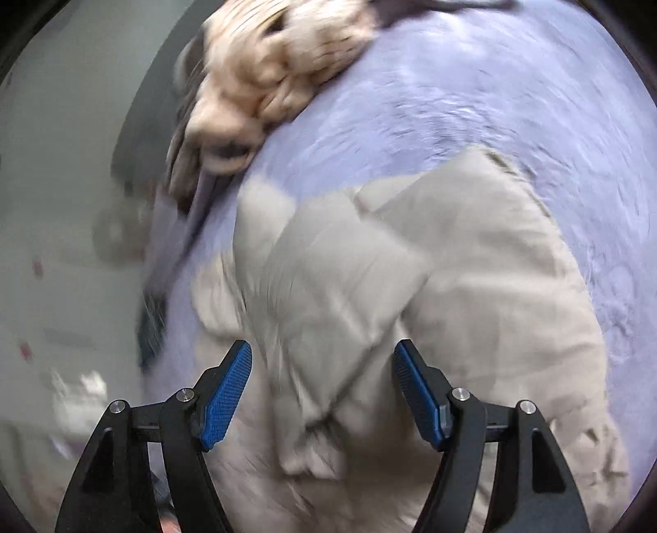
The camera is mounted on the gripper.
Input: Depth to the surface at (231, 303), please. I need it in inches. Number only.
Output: 10.7
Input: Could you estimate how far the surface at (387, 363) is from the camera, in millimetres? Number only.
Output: 120
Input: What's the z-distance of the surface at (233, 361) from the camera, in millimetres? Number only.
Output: 95
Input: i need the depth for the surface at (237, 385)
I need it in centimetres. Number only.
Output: 9.4
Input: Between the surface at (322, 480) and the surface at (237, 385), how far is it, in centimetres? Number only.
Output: 13.1
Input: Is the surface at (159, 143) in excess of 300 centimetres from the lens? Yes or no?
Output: no
